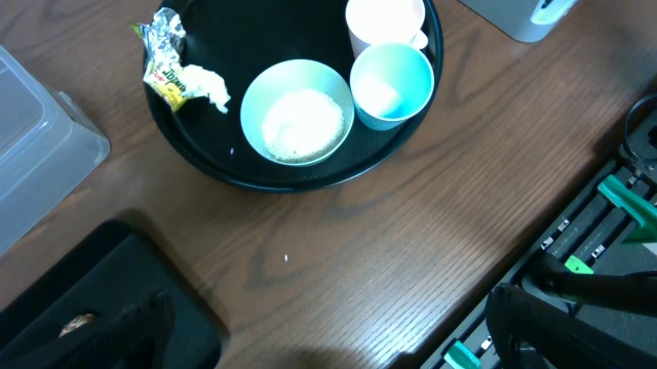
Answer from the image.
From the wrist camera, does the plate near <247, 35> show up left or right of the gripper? Left.
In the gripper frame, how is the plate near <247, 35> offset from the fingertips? Left 4.2 inches; up 2.3 inches; forward 15.5 inches.
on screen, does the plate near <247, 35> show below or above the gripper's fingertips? Above.
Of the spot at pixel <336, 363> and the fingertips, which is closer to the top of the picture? The fingertips.
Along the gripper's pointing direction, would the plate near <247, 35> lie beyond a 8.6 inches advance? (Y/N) Y.
